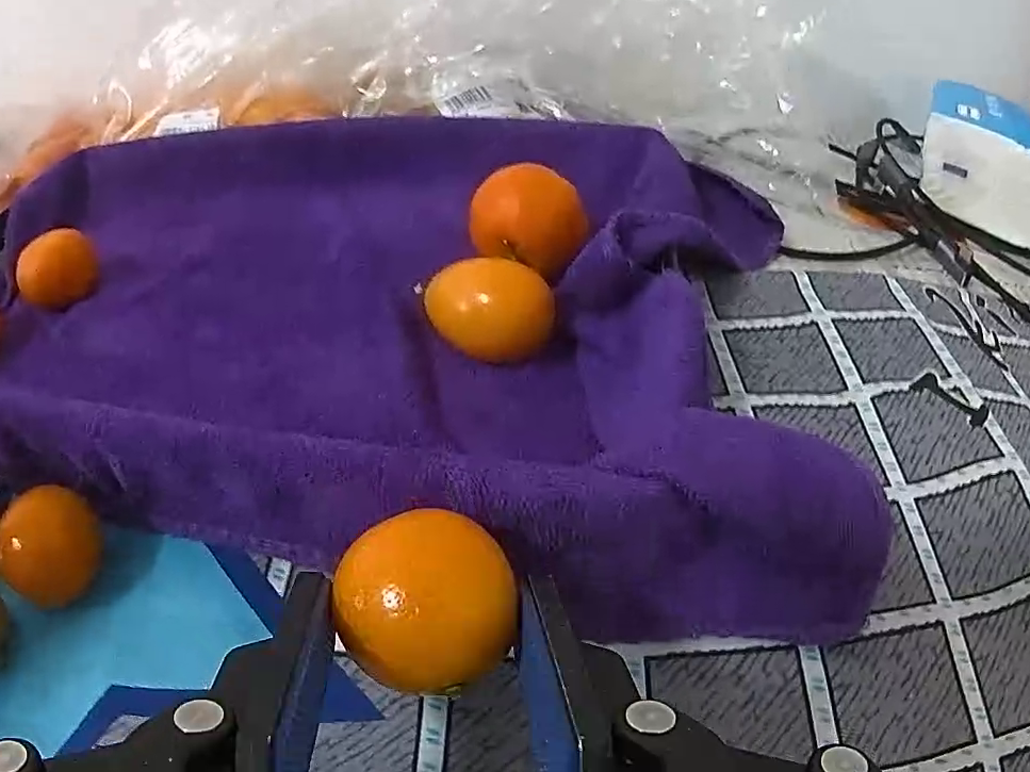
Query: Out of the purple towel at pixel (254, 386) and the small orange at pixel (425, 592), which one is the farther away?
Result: The purple towel, I'd say.
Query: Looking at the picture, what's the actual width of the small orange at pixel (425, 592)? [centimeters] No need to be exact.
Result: Around 3 centimeters across.
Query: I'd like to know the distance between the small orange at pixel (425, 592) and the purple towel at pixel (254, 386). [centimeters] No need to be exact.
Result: approx 12 centimeters
